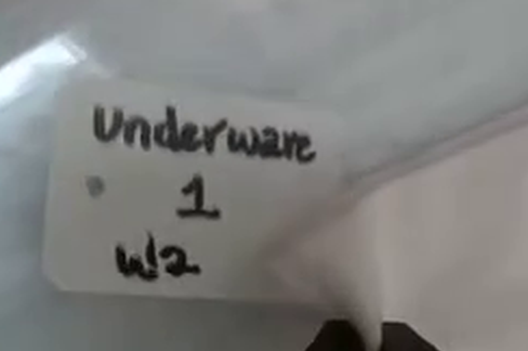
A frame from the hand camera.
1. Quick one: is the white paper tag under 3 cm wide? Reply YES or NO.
NO
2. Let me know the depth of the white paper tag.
It's roughly 12.9 cm from the lens.
